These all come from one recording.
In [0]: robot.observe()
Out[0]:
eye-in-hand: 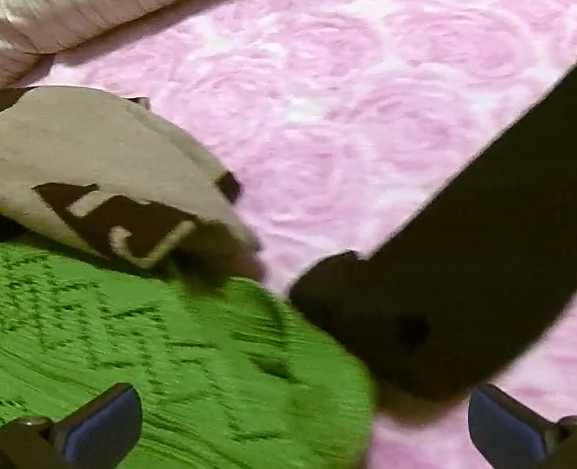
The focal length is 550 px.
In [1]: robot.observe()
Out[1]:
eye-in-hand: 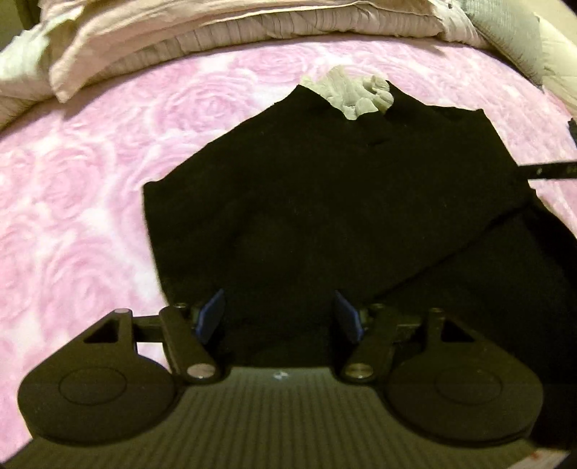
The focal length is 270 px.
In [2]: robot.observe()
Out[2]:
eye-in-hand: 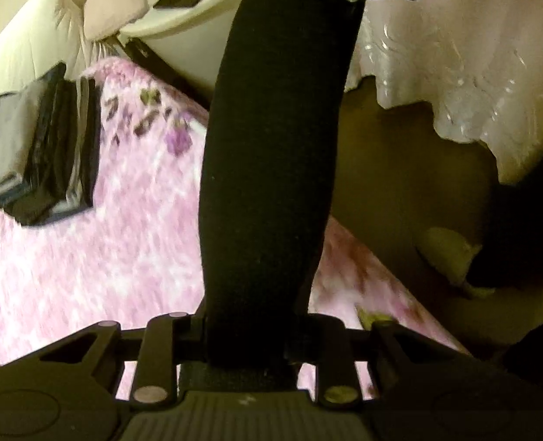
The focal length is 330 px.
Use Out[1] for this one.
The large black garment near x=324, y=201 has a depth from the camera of 7.9 inches.
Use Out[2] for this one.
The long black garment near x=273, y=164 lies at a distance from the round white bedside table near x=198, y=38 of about 31.5 inches.
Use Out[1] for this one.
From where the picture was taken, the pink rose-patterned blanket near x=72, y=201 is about 8.4 inches away.
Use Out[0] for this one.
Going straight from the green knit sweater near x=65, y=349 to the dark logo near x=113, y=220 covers 2.8 inches.
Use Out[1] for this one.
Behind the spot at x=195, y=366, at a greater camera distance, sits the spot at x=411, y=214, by 5.0 inches.
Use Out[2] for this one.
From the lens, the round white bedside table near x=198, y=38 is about 28.6 inches away.
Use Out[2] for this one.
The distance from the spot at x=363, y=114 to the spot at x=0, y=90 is 43.8 inches.
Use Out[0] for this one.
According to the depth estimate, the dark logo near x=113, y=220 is 10.3 inches from the camera.
